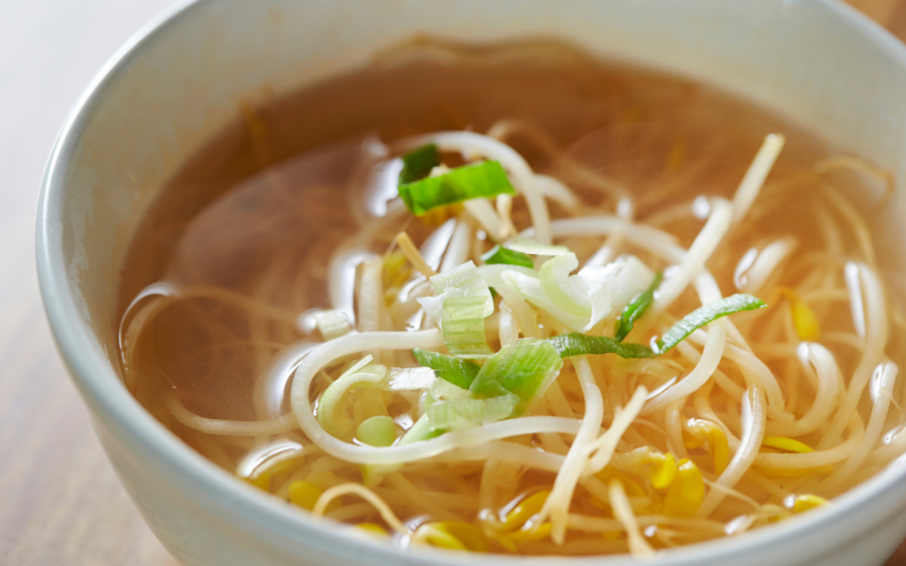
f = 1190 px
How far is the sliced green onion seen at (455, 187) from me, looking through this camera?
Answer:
197 millimeters.
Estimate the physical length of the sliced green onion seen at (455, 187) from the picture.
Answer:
18 millimeters.
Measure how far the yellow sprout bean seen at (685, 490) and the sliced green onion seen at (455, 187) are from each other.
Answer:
65 millimeters.
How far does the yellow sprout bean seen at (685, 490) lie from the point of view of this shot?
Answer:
163 millimeters.
